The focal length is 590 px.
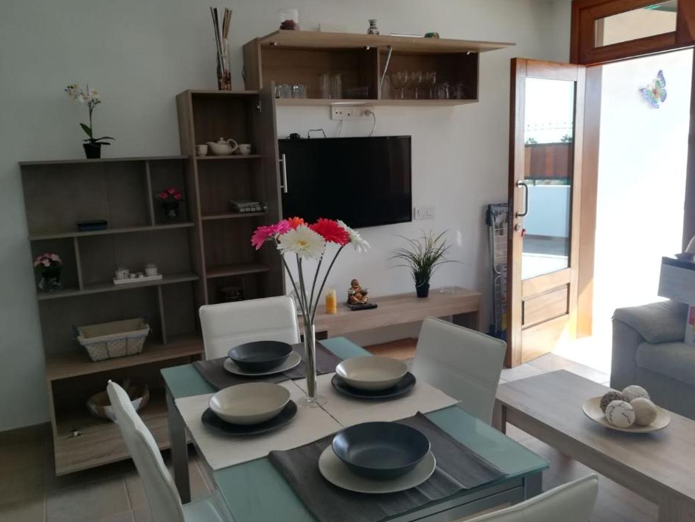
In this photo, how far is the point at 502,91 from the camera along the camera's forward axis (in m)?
4.56

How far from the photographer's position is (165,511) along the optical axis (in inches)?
54.2

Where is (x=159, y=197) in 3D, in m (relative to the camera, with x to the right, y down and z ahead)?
(-1.07, -0.36, 3.34)

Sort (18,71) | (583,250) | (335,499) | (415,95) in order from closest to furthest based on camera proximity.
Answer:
(335,499), (18,71), (415,95), (583,250)

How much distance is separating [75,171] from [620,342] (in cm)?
316

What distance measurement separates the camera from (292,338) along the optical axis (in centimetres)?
265

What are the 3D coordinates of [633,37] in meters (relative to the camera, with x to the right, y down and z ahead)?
(2.01, -1.57, 4.16)

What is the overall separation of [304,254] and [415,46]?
2.67 m

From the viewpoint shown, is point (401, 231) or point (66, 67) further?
point (401, 231)

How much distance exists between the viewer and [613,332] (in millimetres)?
3345

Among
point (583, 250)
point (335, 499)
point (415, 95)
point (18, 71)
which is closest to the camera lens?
point (335, 499)

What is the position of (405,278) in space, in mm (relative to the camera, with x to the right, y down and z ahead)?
(431, 133, 4346)

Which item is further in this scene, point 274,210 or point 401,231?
point 401,231

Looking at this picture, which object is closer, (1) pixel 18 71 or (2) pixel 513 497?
(2) pixel 513 497

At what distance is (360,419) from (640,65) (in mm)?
5102

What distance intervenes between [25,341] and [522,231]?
3211 mm

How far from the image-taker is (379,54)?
380 cm

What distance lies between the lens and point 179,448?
221 cm

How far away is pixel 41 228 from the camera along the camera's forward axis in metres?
3.17

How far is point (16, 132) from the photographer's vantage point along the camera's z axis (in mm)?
3079

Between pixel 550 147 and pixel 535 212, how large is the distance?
0.49 meters

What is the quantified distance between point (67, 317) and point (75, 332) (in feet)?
0.31

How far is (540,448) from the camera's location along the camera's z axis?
10.1ft
